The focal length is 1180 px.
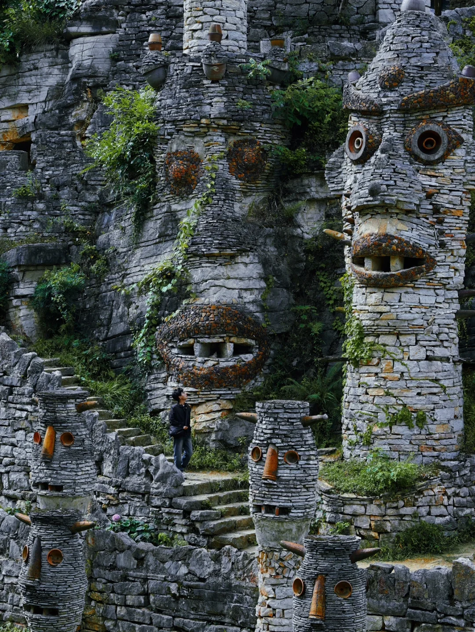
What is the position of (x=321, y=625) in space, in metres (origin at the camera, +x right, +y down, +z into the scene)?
(0.79, 2.92, 11.16)

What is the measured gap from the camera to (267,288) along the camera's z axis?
18297mm

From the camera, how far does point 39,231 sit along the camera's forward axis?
21.4m

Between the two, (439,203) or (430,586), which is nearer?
(430,586)

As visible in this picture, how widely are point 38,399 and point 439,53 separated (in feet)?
22.7

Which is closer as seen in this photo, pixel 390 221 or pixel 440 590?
pixel 440 590

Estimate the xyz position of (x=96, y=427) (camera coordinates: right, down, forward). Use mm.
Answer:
(-1975, 1570, 16625)

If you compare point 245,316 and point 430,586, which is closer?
point 430,586

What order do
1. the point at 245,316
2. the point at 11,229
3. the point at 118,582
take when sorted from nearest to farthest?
the point at 118,582 < the point at 245,316 < the point at 11,229

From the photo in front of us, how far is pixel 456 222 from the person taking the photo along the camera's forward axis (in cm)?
1541

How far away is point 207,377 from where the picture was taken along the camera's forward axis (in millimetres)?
17609

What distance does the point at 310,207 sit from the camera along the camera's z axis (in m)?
18.8

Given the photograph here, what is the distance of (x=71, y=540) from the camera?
44.8 ft

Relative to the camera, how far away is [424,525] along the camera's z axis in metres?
14.4

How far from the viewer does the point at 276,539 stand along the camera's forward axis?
12.5 metres

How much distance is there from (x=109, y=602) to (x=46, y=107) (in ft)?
37.6

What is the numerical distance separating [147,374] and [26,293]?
3.21 meters

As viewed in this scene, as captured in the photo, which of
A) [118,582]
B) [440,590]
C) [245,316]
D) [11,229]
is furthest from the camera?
[11,229]

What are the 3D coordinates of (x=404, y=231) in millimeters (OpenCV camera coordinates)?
(2129, -1083, 15094)

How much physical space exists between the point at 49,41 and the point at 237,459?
10.6m

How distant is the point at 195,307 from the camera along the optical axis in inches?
706

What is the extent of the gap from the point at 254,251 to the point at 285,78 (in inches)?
123

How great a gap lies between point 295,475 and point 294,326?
6.17 metres
